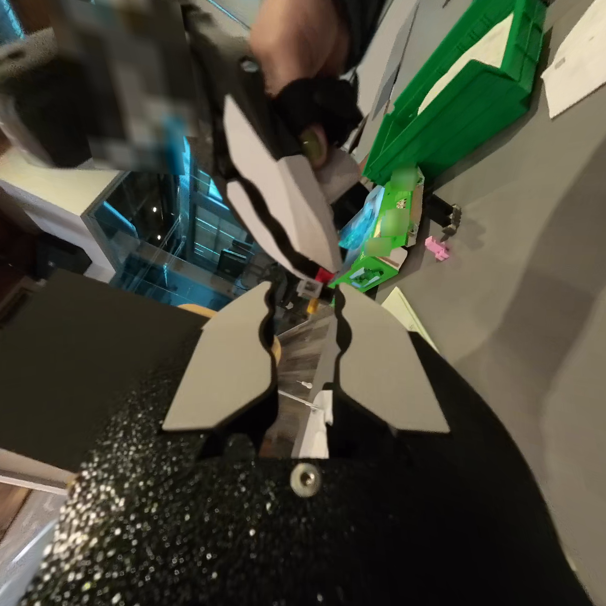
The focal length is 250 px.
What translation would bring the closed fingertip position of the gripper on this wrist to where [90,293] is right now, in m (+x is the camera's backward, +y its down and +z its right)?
(-0.337, -0.009, -0.403)

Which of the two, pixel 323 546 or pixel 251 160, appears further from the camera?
pixel 251 160

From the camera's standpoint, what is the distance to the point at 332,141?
133 mm

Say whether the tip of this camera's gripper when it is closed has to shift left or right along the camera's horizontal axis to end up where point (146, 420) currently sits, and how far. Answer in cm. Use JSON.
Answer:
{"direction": "left", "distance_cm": 4.0}

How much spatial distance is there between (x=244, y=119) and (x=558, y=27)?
64.7 cm

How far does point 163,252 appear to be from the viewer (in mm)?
3793

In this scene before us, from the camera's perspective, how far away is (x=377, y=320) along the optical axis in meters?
0.099

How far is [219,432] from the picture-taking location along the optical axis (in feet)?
0.205

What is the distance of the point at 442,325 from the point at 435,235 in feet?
0.634

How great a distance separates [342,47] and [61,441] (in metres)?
0.582

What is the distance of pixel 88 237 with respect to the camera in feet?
8.781

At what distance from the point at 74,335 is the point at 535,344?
0.662m

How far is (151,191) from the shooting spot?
4.643m

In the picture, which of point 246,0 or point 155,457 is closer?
point 155,457

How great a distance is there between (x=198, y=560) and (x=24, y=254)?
423.9 centimetres

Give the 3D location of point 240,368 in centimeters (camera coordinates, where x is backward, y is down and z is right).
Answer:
(-7.8, 2.0, -1.9)

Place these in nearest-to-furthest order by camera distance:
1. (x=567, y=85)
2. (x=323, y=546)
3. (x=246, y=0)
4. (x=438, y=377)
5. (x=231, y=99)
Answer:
(x=323, y=546), (x=438, y=377), (x=231, y=99), (x=567, y=85), (x=246, y=0)

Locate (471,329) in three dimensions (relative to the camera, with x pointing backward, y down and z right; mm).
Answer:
(-321, 34, 213)

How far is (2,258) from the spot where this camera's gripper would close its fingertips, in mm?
4049

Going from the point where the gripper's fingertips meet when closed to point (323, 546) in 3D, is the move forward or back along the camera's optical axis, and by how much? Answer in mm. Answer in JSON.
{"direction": "back", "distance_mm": 102}

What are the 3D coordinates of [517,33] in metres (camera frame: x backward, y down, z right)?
(-0.382, -0.405, 0.322)

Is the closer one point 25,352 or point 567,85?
point 567,85

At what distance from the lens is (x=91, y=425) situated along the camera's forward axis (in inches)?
15.72

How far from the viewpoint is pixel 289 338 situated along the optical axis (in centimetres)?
342.2

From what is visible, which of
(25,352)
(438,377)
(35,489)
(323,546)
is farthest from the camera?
(35,489)

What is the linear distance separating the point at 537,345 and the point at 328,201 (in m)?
0.264

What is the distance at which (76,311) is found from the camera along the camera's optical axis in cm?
46.5
